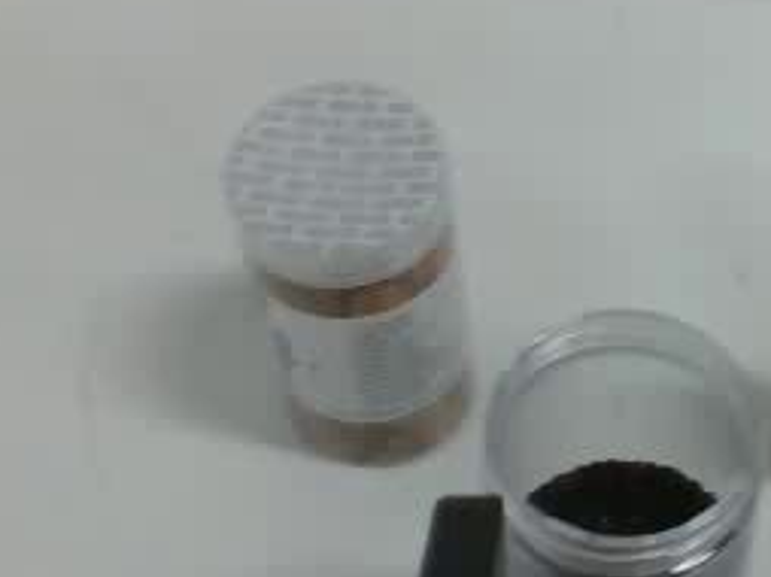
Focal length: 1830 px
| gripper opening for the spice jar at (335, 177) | 0.057 m |
